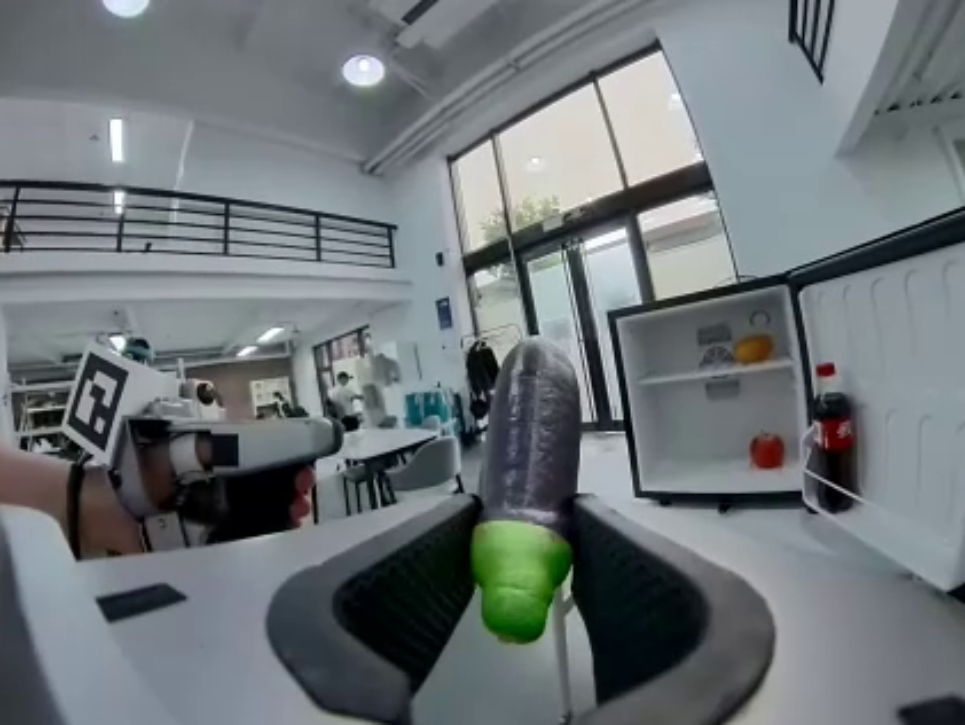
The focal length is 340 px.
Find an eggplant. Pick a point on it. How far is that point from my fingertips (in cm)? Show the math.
Where the fingertips would meet: pixel (504, 485), depth: about 10.7 cm
Eggplant: pixel (532, 418), depth: about 10.6 cm
Forward = object depth - fingertip depth = 10.6 - 10.7 = -0.1 cm
Right of the fingertips: about 0.9 cm
Down from the fingertips: about -2.3 cm
Total distance = sqrt(forward^2 + right^2 + down^2) = sqrt((-0.1)^2 + 0.9^2 + (-2.3)^2) = 2.5 cm
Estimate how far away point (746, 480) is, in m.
0.652
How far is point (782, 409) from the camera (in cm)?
73.4
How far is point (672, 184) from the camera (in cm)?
340.8
